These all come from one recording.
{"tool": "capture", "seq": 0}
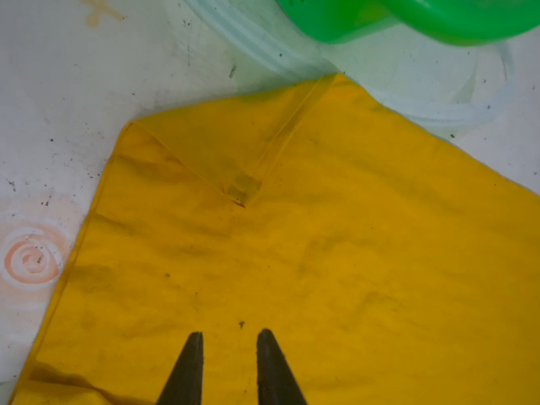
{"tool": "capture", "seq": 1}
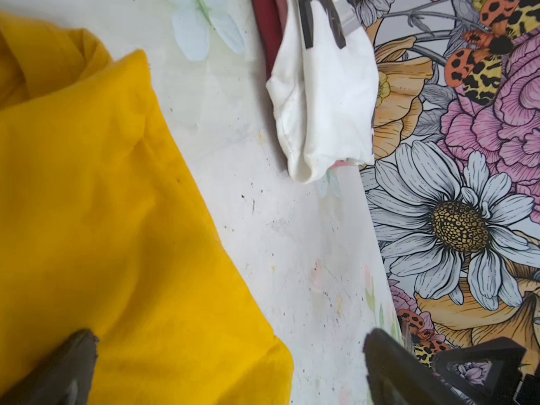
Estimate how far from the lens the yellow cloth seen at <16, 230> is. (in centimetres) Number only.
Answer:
8.3
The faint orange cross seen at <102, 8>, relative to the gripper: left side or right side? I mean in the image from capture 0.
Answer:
left
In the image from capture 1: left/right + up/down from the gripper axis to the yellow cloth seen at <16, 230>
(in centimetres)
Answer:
left 6.3, then up 4.1
